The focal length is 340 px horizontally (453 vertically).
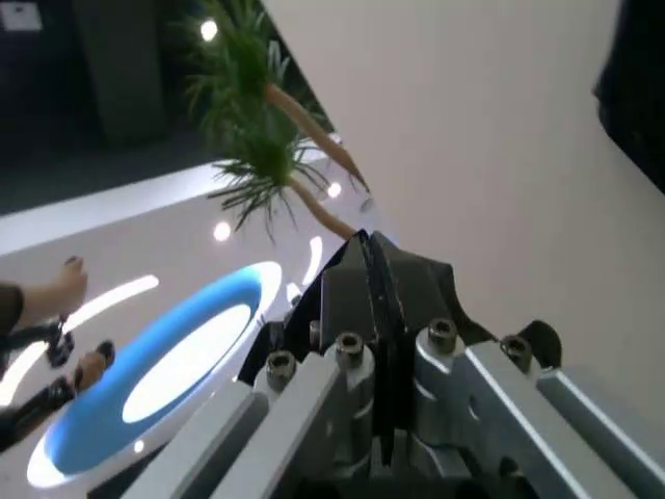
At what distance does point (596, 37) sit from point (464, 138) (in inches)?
8.51

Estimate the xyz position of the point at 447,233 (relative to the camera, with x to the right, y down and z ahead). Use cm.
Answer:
(25.1, -2.7, 69.7)

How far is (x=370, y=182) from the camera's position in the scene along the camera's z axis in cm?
84.1

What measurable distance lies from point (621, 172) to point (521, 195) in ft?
0.44

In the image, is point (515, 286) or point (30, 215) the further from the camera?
point (30, 215)

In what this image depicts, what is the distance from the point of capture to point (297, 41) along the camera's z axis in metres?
0.98

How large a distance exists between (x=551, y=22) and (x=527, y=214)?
0.21 metres

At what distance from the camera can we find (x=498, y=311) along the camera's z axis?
63.5 centimetres

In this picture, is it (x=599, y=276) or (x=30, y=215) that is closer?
(x=599, y=276)

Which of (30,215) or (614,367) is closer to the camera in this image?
(614,367)

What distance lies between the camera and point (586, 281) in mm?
498

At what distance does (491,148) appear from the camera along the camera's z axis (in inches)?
22.70

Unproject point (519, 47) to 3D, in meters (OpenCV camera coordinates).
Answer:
(0.293, -0.231, 0.507)

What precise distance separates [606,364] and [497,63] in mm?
384

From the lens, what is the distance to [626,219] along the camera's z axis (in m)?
0.44

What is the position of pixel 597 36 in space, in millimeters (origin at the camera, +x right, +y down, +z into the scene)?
(350, -206, 427)

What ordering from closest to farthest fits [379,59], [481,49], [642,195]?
1. [642,195]
2. [481,49]
3. [379,59]

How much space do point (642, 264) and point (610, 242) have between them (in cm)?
4.0

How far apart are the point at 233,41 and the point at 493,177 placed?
1028mm

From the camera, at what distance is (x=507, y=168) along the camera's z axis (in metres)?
0.56

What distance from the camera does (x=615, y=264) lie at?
0.46 metres

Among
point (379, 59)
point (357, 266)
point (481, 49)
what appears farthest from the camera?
point (379, 59)

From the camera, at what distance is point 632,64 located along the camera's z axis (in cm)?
37.3
